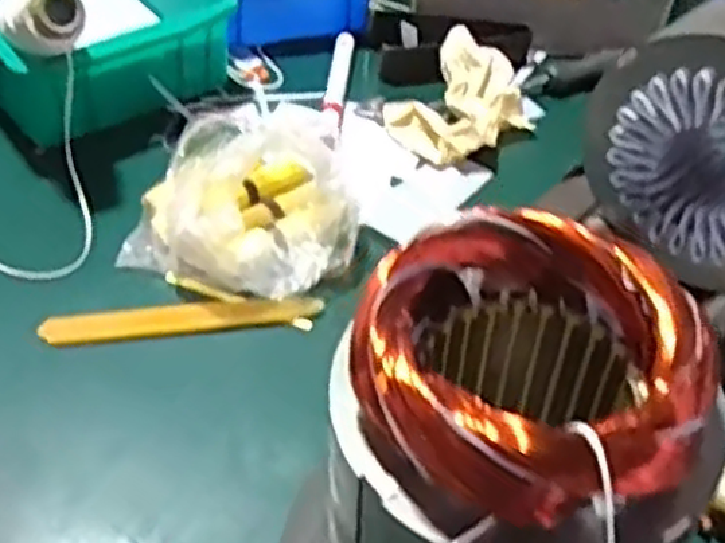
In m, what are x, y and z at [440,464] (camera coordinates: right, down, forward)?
(0.027, 0.067, 0.331)

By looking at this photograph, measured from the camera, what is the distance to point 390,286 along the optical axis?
1.163 feet

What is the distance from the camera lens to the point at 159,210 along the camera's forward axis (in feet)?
2.01

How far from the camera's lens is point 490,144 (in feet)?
2.33

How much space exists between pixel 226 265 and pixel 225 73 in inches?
9.16

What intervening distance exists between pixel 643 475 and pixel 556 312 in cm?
10.0

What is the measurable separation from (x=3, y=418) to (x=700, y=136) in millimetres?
413

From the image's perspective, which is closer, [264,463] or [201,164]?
[264,463]

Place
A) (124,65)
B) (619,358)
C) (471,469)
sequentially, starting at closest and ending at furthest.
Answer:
(471,469)
(619,358)
(124,65)

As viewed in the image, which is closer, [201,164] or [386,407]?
[386,407]

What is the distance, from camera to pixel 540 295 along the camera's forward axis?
0.40m

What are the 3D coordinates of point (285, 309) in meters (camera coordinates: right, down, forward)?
(-0.047, 0.024, 0.582)

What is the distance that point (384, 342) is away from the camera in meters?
0.34

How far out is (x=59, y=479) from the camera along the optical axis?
1.654 ft

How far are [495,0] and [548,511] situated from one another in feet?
1.94

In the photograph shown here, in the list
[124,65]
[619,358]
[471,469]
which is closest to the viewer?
[471,469]

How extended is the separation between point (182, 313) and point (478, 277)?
24.3 centimetres

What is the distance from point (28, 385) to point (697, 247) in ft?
1.29

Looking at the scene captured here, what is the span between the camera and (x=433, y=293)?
381 mm

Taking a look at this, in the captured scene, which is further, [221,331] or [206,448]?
[221,331]

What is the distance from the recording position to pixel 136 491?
502 mm

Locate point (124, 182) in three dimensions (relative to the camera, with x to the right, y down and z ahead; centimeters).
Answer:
(-17.2, -6.4, 69.4)

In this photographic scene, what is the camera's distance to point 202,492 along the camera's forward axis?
502mm
